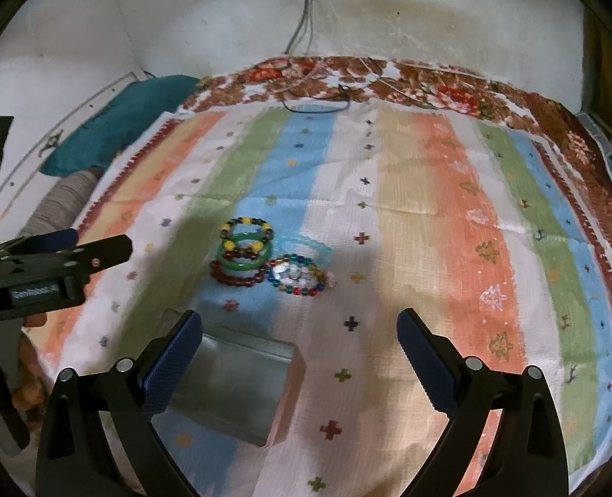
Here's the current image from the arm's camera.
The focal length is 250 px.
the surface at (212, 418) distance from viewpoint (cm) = 14.7
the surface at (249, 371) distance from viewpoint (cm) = 16.8
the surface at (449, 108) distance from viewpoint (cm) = 54.0
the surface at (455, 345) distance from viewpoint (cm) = 21.6
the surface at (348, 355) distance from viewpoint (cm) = 23.0
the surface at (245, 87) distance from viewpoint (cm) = 72.1
